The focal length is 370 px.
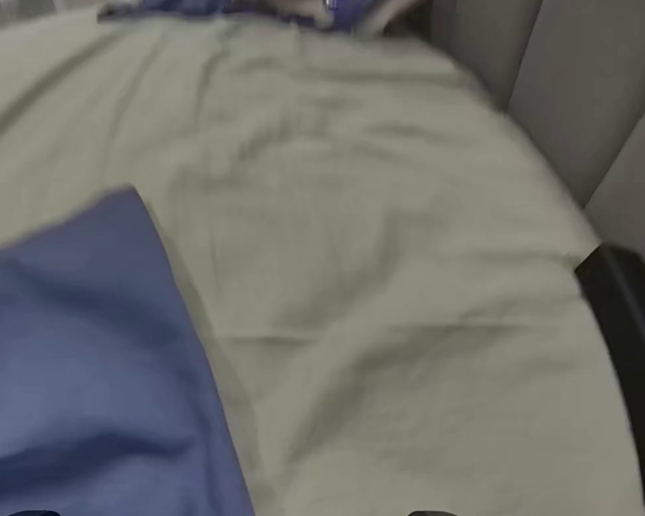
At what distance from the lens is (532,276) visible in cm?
21.9

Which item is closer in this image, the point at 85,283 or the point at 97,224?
the point at 85,283

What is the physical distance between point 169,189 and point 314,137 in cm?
11.1

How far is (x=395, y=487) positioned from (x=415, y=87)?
0.365 m

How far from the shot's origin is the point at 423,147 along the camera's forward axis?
0.934ft

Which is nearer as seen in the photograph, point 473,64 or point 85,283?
point 85,283

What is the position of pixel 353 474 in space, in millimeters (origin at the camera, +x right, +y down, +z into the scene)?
(15, 78, 124)

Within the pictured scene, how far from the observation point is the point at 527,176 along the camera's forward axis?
0.303 meters

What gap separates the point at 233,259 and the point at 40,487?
0.432 ft

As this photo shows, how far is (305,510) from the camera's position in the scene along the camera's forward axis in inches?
4.37

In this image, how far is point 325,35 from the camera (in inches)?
17.87

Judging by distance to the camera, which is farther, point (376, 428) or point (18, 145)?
point (18, 145)

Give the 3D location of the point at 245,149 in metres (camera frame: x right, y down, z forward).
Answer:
(-0.047, -0.072, 0.239)

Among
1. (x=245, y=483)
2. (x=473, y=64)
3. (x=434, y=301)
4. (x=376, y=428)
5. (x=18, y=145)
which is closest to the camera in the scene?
(x=245, y=483)

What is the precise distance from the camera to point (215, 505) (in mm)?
103

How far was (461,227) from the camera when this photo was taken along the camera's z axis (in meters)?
0.230

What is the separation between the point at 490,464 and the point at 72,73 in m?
0.469

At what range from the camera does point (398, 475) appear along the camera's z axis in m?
0.127

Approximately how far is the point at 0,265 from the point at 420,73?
1.400 feet

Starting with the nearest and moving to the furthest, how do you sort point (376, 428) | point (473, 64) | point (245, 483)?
1. point (245, 483)
2. point (376, 428)
3. point (473, 64)

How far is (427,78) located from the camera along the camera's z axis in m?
0.392

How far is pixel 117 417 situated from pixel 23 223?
0.457ft

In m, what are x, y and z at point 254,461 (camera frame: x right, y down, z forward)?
(-0.022, 0.072, 0.118)
